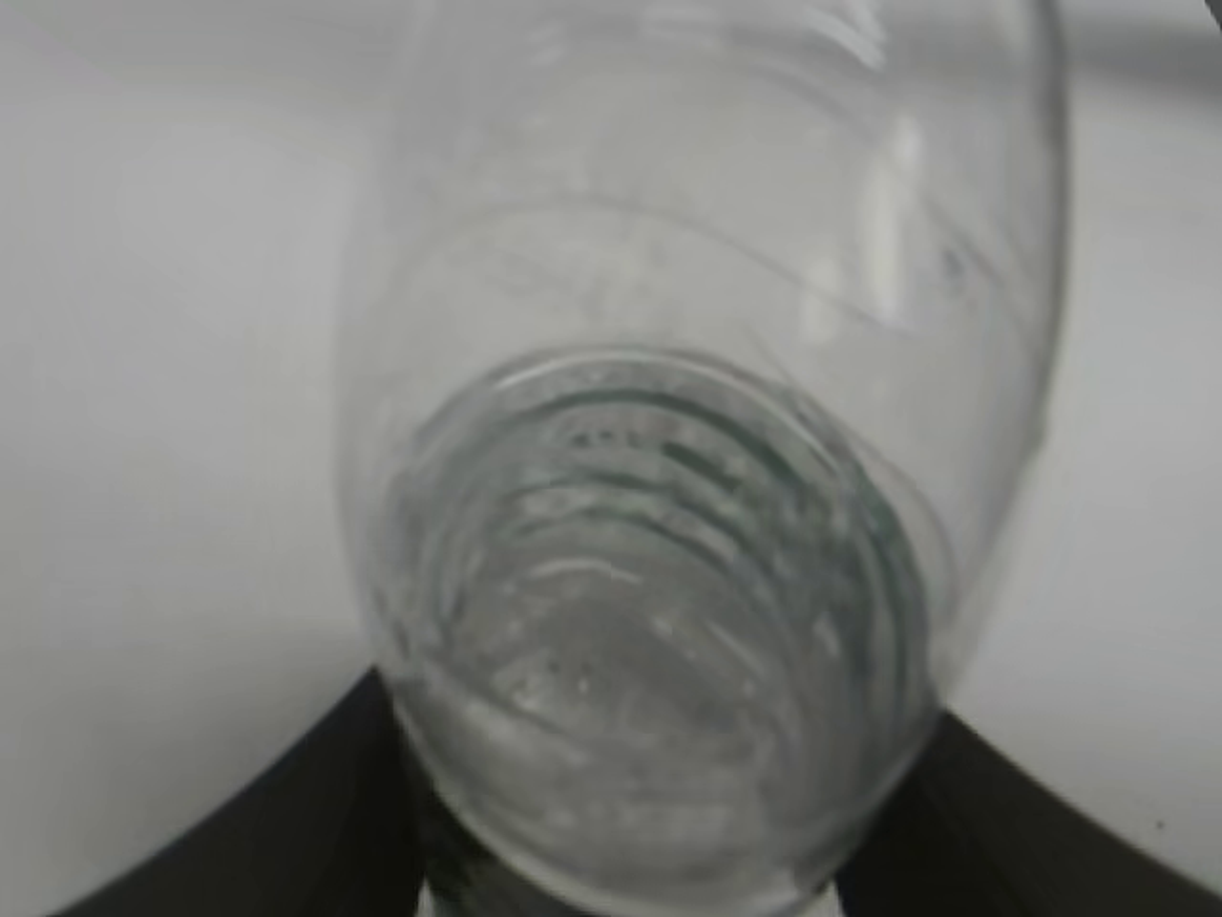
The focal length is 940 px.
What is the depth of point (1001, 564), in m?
0.197
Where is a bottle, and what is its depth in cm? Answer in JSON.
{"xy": [688, 497], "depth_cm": 19.8}
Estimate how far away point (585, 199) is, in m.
0.299
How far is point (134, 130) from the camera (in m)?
0.285
